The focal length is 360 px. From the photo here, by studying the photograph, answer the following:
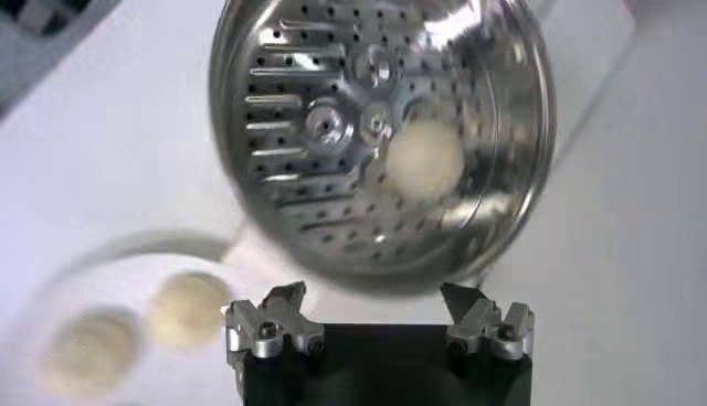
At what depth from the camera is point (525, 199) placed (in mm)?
319

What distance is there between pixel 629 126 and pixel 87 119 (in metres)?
0.85

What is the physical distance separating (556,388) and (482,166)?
0.48 m

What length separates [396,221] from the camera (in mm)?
359

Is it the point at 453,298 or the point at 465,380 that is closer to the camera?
the point at 465,380

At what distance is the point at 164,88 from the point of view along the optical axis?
1.386 feet

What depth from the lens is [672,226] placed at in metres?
0.71

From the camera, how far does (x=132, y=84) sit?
1.351ft

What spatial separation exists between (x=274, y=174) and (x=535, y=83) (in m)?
0.25

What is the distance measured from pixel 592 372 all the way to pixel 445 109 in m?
0.59

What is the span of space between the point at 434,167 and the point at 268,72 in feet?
0.56

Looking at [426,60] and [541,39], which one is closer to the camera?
[541,39]

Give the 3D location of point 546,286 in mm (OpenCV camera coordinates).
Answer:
(319, 138, 607)

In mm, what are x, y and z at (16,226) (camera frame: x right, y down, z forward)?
(-361, 23, 379)

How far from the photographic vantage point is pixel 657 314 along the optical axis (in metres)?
0.70

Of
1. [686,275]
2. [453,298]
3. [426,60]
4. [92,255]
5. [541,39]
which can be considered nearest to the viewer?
[453,298]

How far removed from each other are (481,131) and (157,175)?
1.215ft

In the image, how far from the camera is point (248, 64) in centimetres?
31.0

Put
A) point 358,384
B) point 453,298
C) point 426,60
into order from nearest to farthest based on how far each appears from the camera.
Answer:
point 358,384, point 453,298, point 426,60

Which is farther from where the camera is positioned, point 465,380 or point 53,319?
point 53,319

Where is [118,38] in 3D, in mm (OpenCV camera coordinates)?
(-272, -189, 408)

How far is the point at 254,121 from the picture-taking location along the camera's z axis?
0.32 m

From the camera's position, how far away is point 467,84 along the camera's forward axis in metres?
0.38
